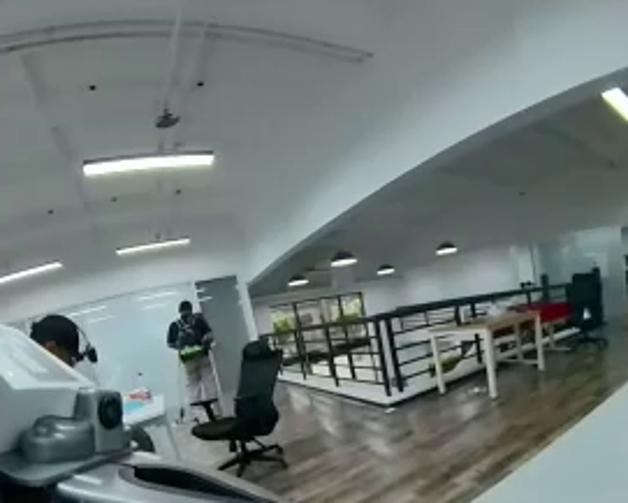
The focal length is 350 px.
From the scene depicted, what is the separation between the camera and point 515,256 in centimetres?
472.8

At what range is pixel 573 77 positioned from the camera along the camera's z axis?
167.7 centimetres

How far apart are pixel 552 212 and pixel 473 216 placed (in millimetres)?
1292

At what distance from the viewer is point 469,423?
2448 millimetres

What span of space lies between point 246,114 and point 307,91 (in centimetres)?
80.8

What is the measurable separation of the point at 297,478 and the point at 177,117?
2.96 m

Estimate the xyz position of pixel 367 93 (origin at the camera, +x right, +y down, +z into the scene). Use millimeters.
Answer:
(449, -1546, 3539)

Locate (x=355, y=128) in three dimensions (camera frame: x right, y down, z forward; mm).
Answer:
(380, -1258, 3752)

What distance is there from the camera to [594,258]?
438.6cm

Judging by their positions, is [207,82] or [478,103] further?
[207,82]

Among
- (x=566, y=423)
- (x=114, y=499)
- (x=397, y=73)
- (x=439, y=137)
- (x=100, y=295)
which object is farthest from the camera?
(x=100, y=295)

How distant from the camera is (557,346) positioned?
14.231ft

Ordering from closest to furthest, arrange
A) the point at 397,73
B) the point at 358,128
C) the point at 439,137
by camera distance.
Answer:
the point at 439,137
the point at 397,73
the point at 358,128

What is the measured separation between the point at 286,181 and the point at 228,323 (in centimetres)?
245.5

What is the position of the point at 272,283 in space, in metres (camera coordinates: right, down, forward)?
(-0.668, 0.498, 5.836)

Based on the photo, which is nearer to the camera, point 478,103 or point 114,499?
point 114,499

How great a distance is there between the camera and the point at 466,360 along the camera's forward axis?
426.0 cm

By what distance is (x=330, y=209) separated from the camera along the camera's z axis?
4290mm

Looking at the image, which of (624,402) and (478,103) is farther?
(478,103)

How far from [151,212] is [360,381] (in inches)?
189.14

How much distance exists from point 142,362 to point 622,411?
651.4 centimetres

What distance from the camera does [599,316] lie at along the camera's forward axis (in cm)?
391.7

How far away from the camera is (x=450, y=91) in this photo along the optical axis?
100.76 inches
